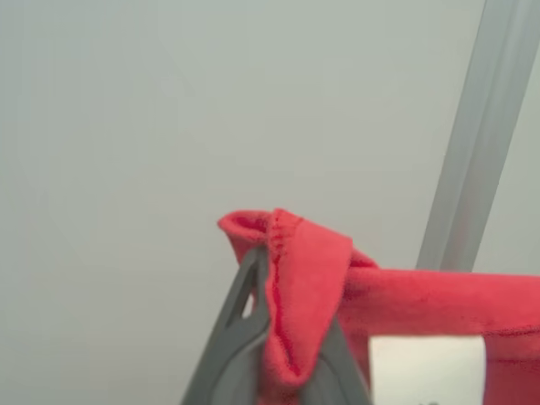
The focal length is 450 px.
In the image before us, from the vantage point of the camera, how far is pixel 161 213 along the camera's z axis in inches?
12.61

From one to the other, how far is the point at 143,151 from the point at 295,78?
0.393ft

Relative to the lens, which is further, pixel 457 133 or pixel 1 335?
pixel 457 133

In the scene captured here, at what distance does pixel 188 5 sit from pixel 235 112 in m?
0.07

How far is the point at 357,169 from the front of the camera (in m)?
0.36

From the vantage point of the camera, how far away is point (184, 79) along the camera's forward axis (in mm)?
307

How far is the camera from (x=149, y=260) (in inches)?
12.75

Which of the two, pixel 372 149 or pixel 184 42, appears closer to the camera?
pixel 184 42

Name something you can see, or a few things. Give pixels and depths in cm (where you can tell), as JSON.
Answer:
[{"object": "pale metal rail", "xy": [489, 95], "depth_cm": 38.7}, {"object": "white care label", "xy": [428, 404]}]

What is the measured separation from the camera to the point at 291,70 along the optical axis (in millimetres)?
327

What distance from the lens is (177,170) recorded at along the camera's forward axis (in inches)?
12.50

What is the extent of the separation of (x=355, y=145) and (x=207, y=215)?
127 mm

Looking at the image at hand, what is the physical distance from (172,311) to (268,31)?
0.21m

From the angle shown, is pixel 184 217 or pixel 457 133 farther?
pixel 457 133

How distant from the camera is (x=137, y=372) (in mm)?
339

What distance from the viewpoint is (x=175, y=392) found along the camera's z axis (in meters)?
0.35

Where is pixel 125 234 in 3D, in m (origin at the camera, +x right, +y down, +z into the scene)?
(-0.103, 0.023, 0.316)

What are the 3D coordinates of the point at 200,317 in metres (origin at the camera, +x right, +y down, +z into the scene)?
(-0.054, 0.090, 0.344)
